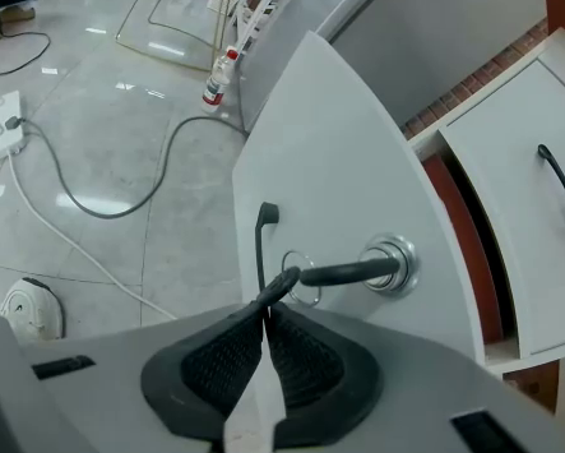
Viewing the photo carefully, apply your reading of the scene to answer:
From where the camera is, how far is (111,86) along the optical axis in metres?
0.382

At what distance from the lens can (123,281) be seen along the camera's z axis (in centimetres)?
30.1

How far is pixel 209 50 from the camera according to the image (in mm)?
744

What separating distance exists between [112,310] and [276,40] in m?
0.852

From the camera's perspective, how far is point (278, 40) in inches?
18.02

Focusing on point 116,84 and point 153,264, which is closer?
point 153,264

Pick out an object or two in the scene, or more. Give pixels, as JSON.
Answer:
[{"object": "lock", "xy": [397, 262]}, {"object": "thin black handle", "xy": [260, 243]}, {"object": "key", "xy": [346, 273]}]

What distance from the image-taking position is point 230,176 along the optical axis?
1.787 feet

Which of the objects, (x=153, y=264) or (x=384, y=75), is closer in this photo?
(x=153, y=264)

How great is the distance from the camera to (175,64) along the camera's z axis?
571mm

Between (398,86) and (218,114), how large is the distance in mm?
628

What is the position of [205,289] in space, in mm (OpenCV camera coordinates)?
(-165, 139, 397)

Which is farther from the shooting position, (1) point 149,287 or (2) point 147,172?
(2) point 147,172

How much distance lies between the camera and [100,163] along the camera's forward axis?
0.328m

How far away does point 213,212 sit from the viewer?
0.473m

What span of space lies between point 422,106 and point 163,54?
3.578 ft

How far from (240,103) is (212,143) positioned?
0.294 m

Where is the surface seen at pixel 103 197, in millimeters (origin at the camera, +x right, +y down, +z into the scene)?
(-387, -57, 319)
